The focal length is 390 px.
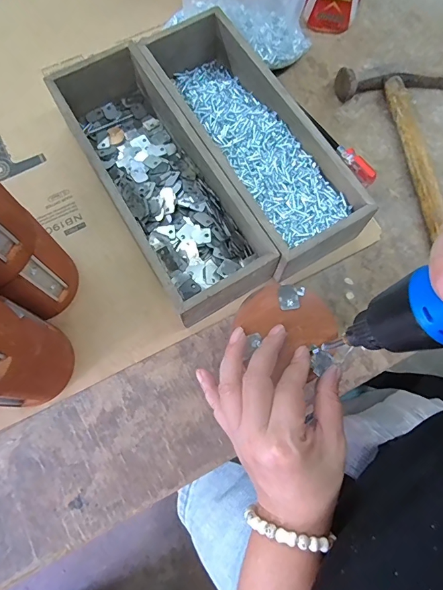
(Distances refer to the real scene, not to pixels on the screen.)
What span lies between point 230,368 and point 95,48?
1.465ft

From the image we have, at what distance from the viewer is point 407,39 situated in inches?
19.41

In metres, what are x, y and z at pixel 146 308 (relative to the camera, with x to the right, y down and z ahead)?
(-0.076, 0.014, 0.390)

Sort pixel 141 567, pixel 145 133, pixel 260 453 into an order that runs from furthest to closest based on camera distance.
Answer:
pixel 141 567 → pixel 145 133 → pixel 260 453

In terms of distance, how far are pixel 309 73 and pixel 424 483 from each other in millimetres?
462

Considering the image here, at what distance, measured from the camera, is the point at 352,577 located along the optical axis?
0.188m

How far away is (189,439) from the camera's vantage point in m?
0.361

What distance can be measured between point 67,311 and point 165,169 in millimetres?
176

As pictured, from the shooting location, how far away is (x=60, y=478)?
351mm

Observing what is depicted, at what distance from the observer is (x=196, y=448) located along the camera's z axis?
0.359 metres

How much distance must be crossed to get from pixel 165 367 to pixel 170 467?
90mm

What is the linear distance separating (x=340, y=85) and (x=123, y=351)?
391 mm

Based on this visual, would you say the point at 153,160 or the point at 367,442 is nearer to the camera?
the point at 367,442

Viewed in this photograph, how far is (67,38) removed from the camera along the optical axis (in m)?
0.481

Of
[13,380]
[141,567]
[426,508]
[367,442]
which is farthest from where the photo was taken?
[141,567]

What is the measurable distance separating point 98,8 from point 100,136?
0.198 m

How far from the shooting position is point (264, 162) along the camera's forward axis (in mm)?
390

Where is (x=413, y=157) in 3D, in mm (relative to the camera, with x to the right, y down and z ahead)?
(212, -152, 429)

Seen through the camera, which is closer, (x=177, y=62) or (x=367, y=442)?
(x=367, y=442)

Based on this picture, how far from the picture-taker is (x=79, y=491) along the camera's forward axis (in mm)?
347

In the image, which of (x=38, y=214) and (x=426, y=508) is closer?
(x=426, y=508)

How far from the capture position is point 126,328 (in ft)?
1.256

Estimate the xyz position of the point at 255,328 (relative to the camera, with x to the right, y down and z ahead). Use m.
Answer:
(0.025, 0.025, 0.292)
